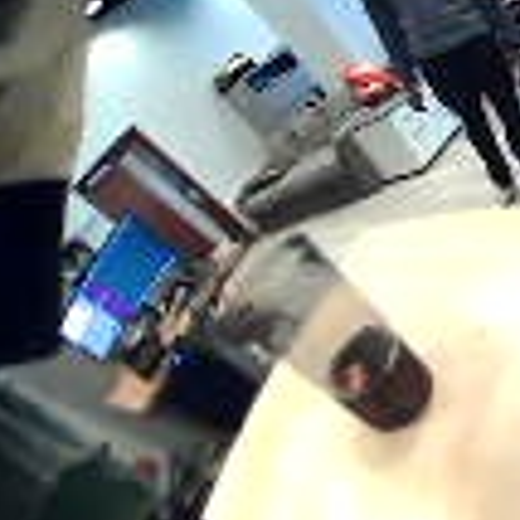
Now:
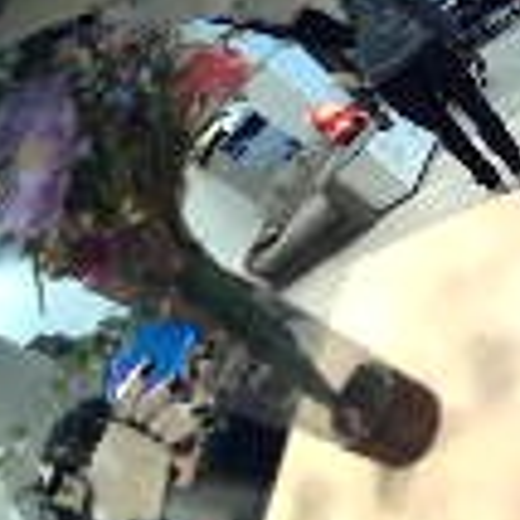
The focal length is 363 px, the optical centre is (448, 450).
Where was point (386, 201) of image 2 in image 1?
[394, 172]
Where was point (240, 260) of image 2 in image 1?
[233, 193]
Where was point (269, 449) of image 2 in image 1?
[231, 391]
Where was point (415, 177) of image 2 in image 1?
[429, 155]
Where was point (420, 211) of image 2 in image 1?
[426, 192]
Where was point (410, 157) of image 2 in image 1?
[430, 135]
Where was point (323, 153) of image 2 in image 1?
[345, 108]
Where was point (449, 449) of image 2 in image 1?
[435, 425]
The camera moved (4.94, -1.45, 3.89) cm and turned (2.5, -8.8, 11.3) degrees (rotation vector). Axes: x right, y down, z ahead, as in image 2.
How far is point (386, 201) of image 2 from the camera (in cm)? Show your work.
In image 1: (394, 172)
Lens distortion: too large to triangulate
Estimated depth ~ 248.2 cm
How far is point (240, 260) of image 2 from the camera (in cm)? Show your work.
In image 1: (233, 193)
Lens distortion: too large to triangulate
Estimated depth ~ 349.2 cm
